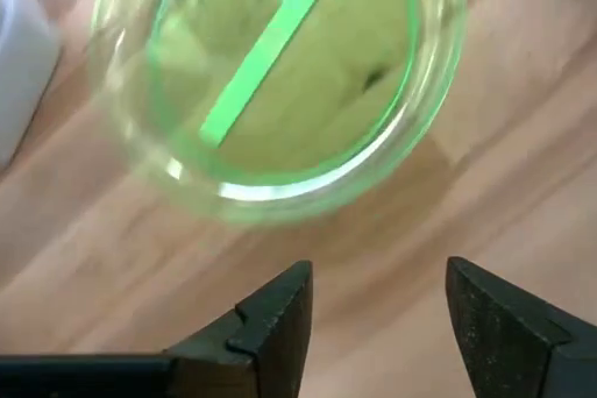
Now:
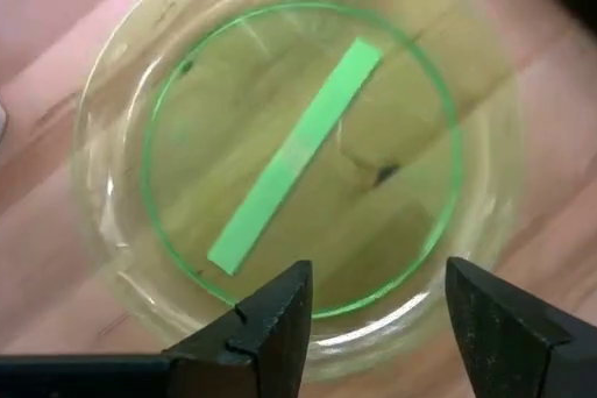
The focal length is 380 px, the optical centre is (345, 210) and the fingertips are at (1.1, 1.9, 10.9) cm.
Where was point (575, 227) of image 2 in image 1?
[548, 126]
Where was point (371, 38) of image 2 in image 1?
out of view
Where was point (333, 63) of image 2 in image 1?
out of view
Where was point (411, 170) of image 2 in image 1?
[395, 74]
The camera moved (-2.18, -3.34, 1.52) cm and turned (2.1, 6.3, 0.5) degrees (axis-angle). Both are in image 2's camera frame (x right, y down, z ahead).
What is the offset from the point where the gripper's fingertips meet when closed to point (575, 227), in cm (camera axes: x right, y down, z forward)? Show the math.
Match in image 1: (548, 126)
Lens distortion: small
Corrected for the turn = (548, 126) rotated by (-2.1, -6.3, -0.5) degrees = (495, 143)
Parallax in y = 143 - 227 = -84 px
Pixels from centre = 143 - 210 = -67 px
Depth = (focal length * move down - pixels from centre * move ahead) / parallax = (380 * (-3.34) - (-67) * 1.52) / (-84) = (-1269.2 - (-101.84)) / (-84) = -1167.36 / (-84) = 13.9 cm
Right of the camera = (x - centre x) * depth / focal length = (575 - 345) * 13.9 / 380 = 8.4 cm
Down from the camera = (y - centre y) * depth / focal length = (227 - 210) * 13.9 / 380 = 0.6 cm
Offset = (right, down, depth) - fingertips = (8.4, 0.6, 13.9) - (1.1, 1.9, 10.9) = (7.3, -1.3, 3.0) cm
Is that point where the fingertips would close? no
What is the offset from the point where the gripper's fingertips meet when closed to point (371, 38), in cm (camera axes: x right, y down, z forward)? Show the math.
Match in image 1: out of view, so can't triangulate
Depth: about 14.7 cm
Right of the camera = (x - centre x) * depth / focal length = (371 - 345) * 14.7 / 380 = 1.0 cm
Down from the camera = (y - centre y) * depth / focal length = (38 - 210) * 14.7 / 380 = -6.7 cm
Offset = (right, down, depth) - fingertips = (1.0, -6.7, 14.7) - (1.1, 1.9, 10.9) = (-0.1, -8.6, 3.8) cm
Is that point where the fingertips would close? no
